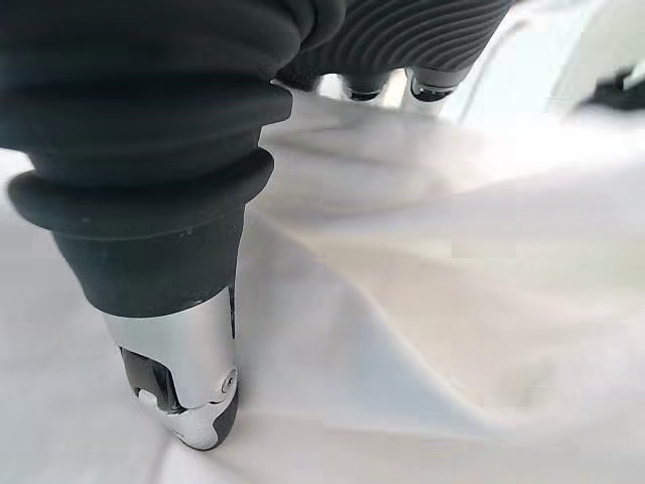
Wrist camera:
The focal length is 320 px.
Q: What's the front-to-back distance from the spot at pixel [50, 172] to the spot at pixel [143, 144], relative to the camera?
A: 1.6 inches
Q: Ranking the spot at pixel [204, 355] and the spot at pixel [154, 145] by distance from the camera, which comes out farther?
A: the spot at pixel [154, 145]
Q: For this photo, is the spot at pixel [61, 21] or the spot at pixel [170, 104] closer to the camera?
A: the spot at pixel [61, 21]
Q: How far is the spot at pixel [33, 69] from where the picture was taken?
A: 3.3 inches
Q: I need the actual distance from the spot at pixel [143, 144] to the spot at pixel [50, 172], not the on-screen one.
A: 1.8 inches
